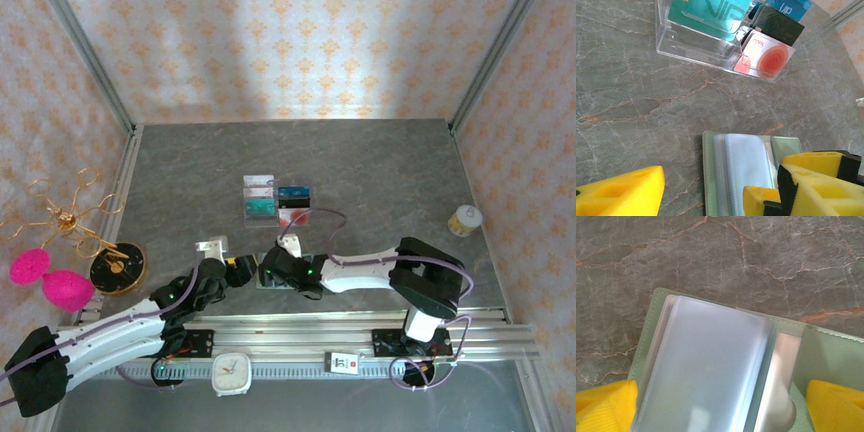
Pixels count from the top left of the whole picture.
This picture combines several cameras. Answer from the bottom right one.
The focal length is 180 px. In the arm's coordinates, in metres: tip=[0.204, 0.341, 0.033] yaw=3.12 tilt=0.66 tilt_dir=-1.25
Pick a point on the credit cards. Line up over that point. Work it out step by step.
Credit cards: at (706, 364)
Going straight down, the gripper lands at: (723, 387)
Error right in the image ≈ -0.009 m
Error up in the image ≈ 0.013 m
Image right, in the arm's axes = (cos(yaw), sin(yaw)) = (cos(3.12), sin(3.12)) = (-1.000, 0.022)
Image up, in the arm's axes = (-sin(yaw), cos(yaw)) = (-0.022, -1.000)
Move = error right × image right + error up × image up = -0.009 × (-1.000, 0.022) + 0.013 × (-0.022, -1.000) = (0.009, -0.013) m
Goal = tip + move = (0.204, 0.341) + (0.009, -0.013) = (0.213, 0.328) m
Distance to move = √(0.009² + (-0.013)²) = 0.016 m
Already lined up (within 0.02 m)? 0.016 < 0.02, so yes
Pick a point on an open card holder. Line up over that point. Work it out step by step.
Open card holder: at (832, 360)
Going straight down, the gripper lands at: (723, 387)
Error right in the image ≈ 0.061 m
Error up in the image ≈ 0.014 m
Image right, in the arm's axes = (cos(yaw), sin(yaw)) = (cos(3.12), sin(3.12)) = (-1.000, 0.022)
Image up, in the arm's axes = (-sin(yaw), cos(yaw)) = (-0.022, -1.000)
Move = error right × image right + error up × image up = 0.061 × (-1.000, 0.022) + 0.014 × (-0.022, -1.000) = (-0.061, -0.013) m
Goal = tip + move = (0.204, 0.341) + (-0.061, -0.013) = (0.143, 0.328) m
Distance to move = √((-0.061)² + (-0.013)²) = 0.062 m
Already lined up (within 0.02 m)? 0.062 ≥ 0.02, so no
